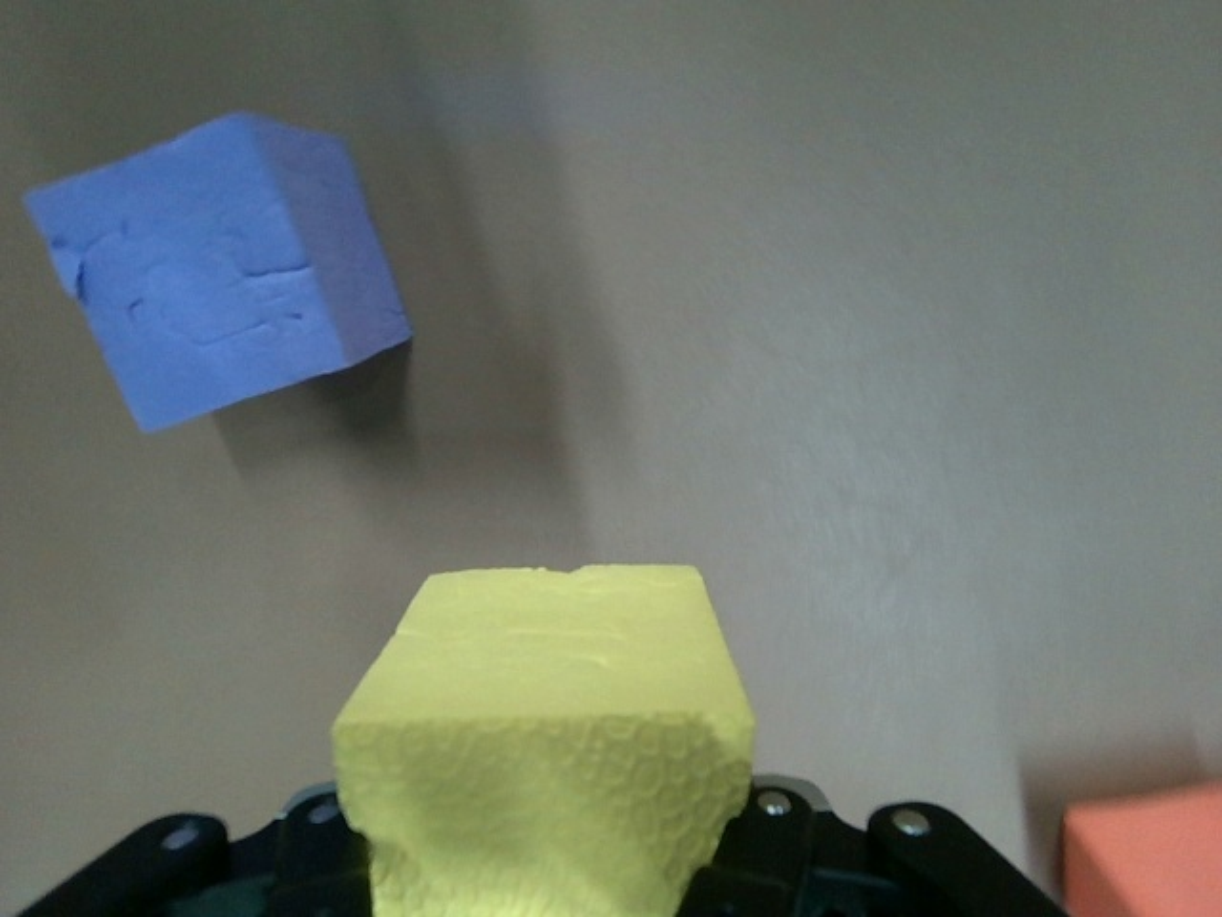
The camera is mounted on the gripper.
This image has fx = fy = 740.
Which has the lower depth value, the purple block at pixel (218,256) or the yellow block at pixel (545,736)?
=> The yellow block is the nearer one.
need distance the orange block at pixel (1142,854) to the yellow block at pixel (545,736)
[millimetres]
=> ~272 millimetres
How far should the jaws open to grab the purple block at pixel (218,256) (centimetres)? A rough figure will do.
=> Approximately 8 centimetres.
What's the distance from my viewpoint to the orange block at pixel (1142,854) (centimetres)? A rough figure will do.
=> About 26 centimetres from the camera.
